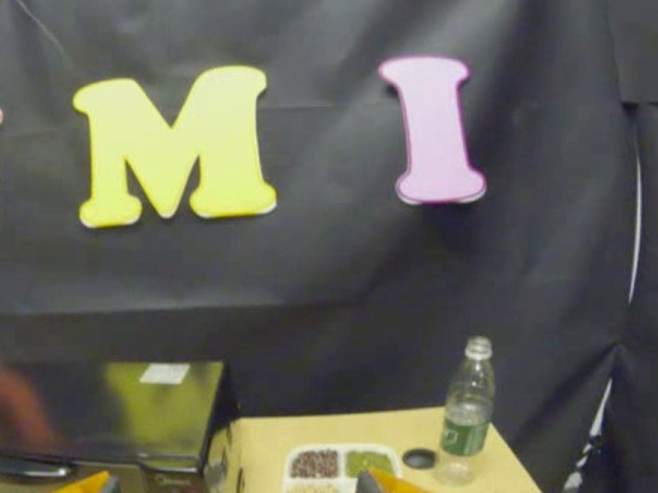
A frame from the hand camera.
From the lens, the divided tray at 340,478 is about 553mm away.
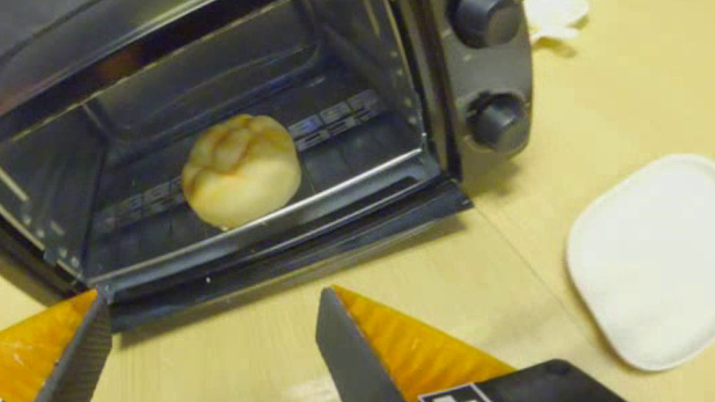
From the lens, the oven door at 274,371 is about 256mm away.
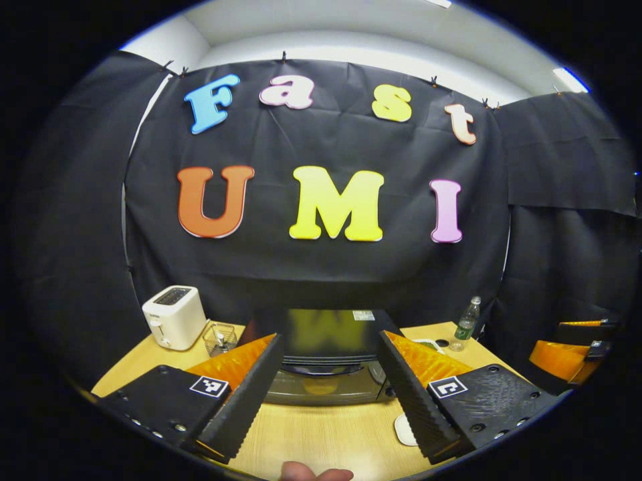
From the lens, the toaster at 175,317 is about 454mm away.
